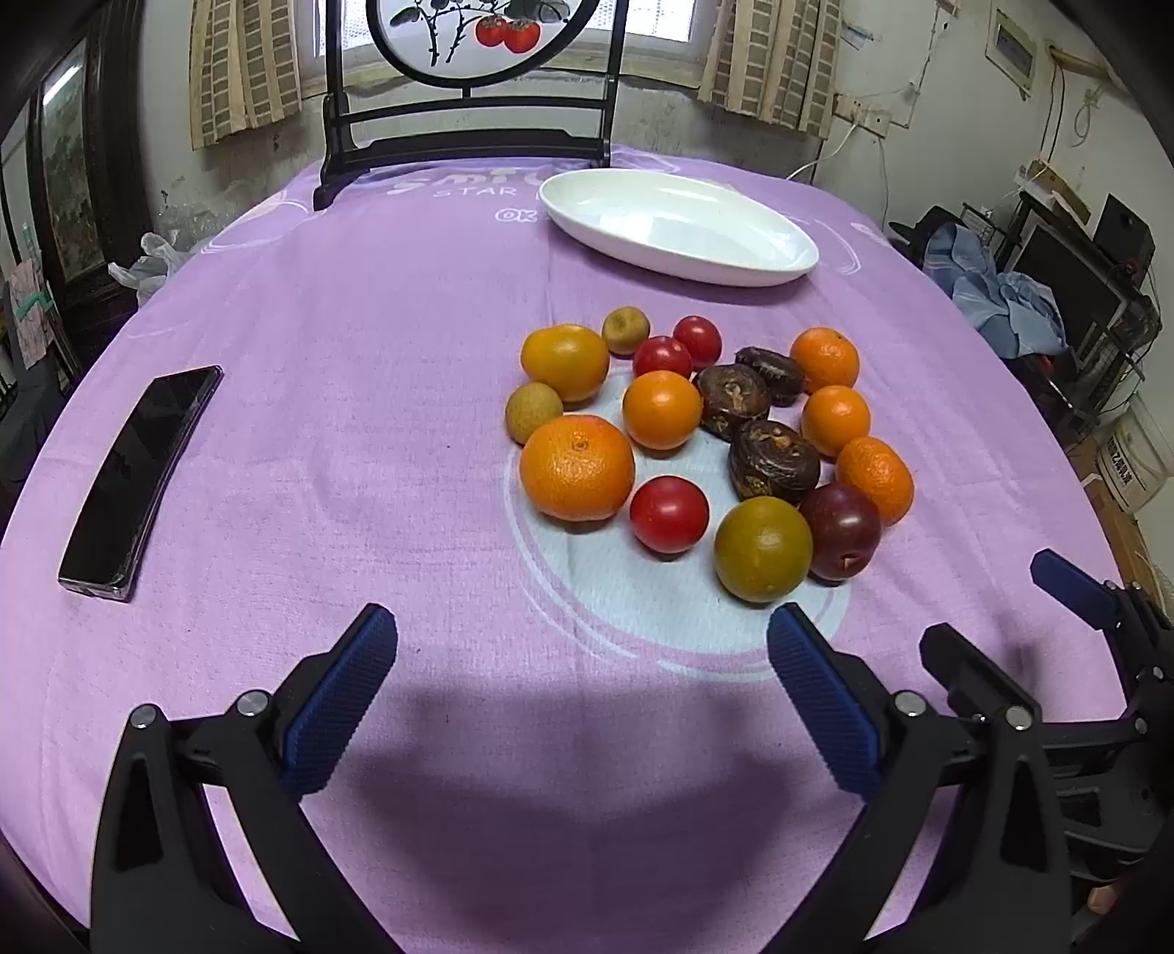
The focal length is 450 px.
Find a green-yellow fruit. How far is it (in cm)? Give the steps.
Position in the image: (532, 405)
Edge pixels: (506, 428), (553, 390)
Size in pixels = √((553 − 506)² + (428 − 390)²) = 60 px
Physical size ≈ 2.6 cm
Depth = focal length × physical size / size in pixels = 450 × 2.6 / 60 = 19.5 cm
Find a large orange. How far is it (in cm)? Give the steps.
Position in the image: (577, 468)
Edge pixels: (519, 467), (634, 467)
Size in pixels = 634 − 519 = 115 px
Physical size ≈ 4.2 cm
Depth = focal length × physical size / size in pixels = 450 × 4.2 / 115 = 16.4 cm
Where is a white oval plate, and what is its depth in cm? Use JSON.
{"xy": [666, 223], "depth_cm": 37.8}
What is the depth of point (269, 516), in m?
0.16
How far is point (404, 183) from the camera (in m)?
0.42
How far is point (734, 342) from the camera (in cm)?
26.8
